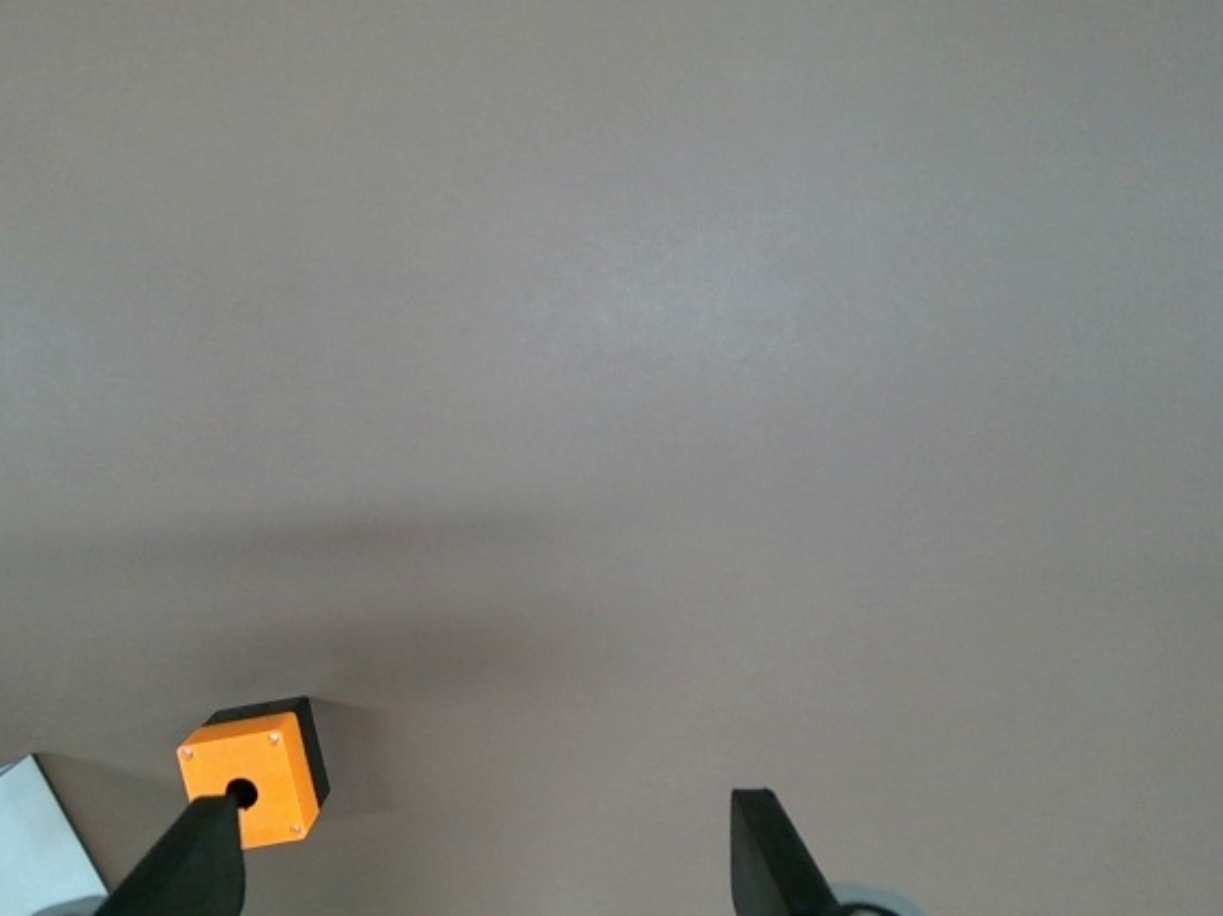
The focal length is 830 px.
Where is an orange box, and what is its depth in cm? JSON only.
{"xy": [262, 745], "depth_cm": 53.6}
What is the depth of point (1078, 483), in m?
0.566
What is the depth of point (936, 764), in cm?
59.6
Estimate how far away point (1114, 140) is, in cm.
53.4
